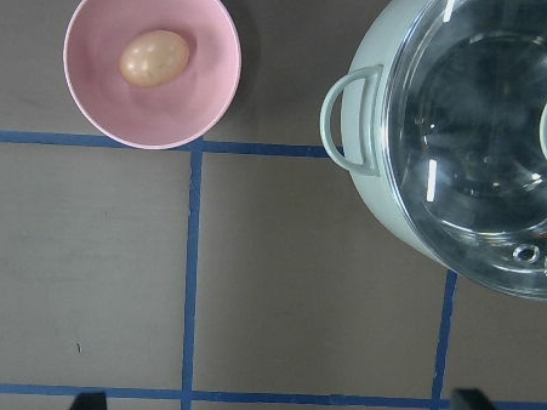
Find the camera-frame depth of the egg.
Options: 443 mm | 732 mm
443 mm
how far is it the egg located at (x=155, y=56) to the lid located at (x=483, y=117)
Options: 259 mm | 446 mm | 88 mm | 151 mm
259 mm
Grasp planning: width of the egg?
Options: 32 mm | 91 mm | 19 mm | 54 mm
54 mm
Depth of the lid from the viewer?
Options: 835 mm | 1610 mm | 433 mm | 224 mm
433 mm
